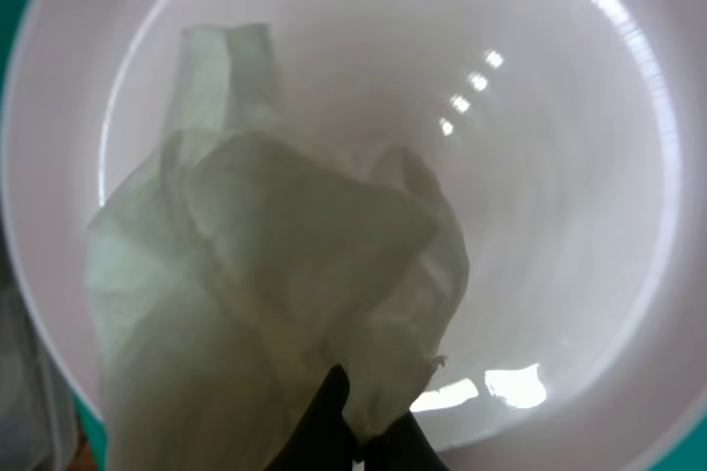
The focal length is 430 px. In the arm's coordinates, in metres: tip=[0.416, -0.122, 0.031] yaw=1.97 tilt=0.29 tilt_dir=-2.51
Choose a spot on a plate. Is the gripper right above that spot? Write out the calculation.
Plate: pixel (581, 109)
Going straight down, the gripper lands at: (362, 341)
Error right in the picture ≈ 0.054 m
Error up in the picture ≈ 0.063 m
Picture right, in the arm's axes = (cos(yaw), sin(yaw)) = (cos(1.97), sin(1.97)) = (-0.389, 0.921)
Picture up, in the arm's axes = (-sin(yaw), cos(yaw)) = (-0.921, -0.389)
Move = error right × picture right + error up × picture up = 0.054 × (-0.389, 0.921) + 0.063 × (-0.921, -0.389) = (-0.079, 0.025) m
New position = tip + move = (0.416, -0.122) + (-0.079, 0.025) = (0.337, -0.097) m
Length of the move = √((-0.079)² + 0.025²) = 0.083 m
Lined up (within 0.02 m)? 0.083 ≥ 0.02, so no
